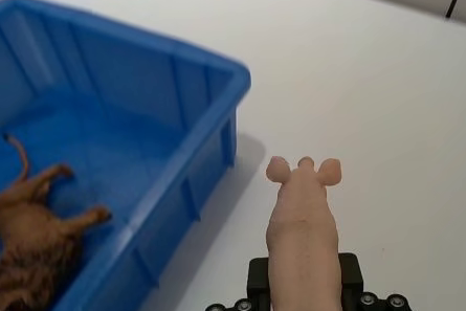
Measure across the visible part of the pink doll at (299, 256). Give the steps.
Real size ≈ 2.6 cm
Opposite edges: (268, 257), (337, 256)
Size in pixels = √((337 − 268)² + (257 − 256)²) = 69 px
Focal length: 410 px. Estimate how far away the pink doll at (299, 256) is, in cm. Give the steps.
Depth = focal length × real size / size in pixels = 410 × 2.6 / 69 = 15.4 cm
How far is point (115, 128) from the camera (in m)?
0.298
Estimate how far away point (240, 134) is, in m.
0.311
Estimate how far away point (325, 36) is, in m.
0.396
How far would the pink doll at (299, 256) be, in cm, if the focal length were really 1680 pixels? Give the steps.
Depth = focal length × real size / size in pixels = 1680 × 2.6 / 69 = 63.3 cm
